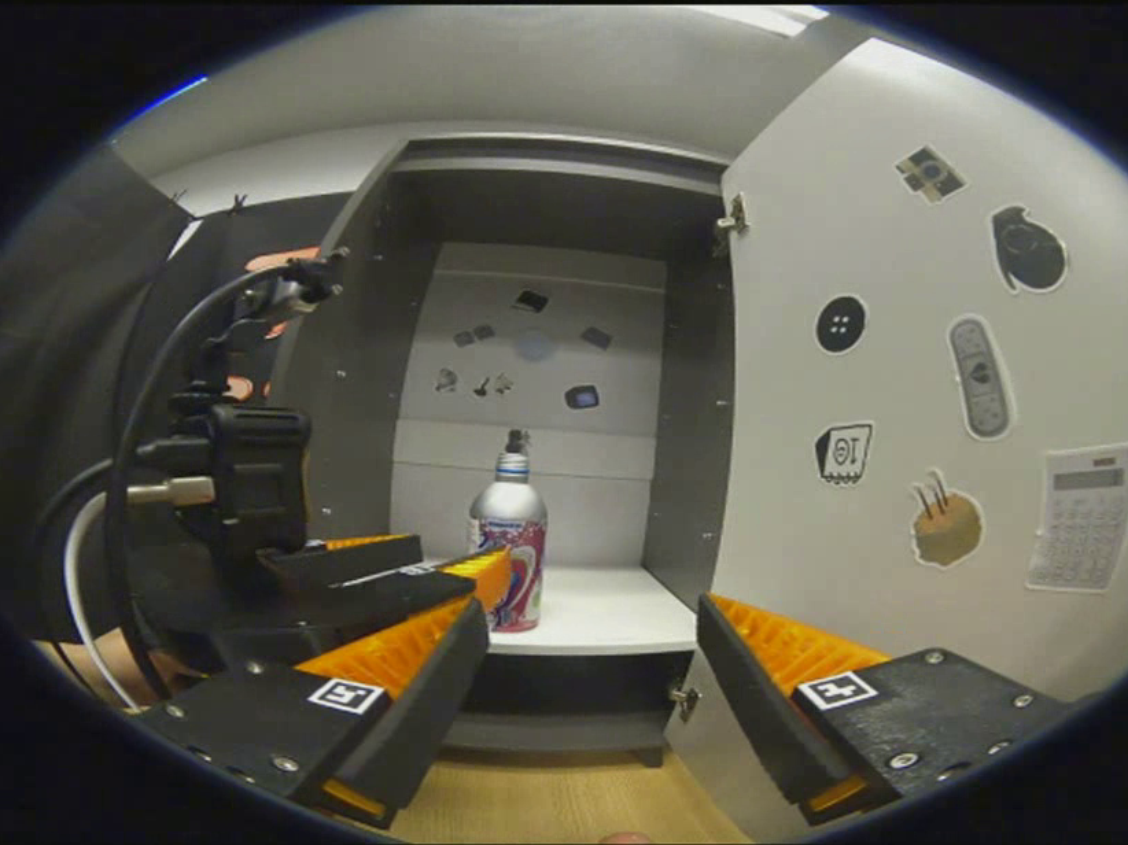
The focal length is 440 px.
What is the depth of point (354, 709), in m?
0.06
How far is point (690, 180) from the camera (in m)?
0.41
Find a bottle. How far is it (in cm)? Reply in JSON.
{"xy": [502, 526], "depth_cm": 34.5}
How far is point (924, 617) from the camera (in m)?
0.12
